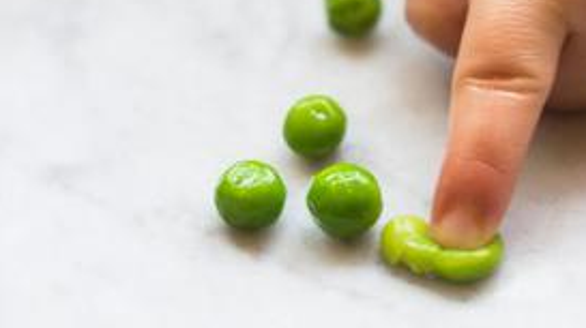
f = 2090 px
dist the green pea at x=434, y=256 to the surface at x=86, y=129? 5.6 cm.
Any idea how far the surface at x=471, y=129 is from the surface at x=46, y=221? 5.8 cm.
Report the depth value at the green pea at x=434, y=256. 26.7 cm.
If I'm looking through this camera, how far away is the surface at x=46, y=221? 28.0 cm.
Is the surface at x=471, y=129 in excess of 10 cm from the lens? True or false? True.
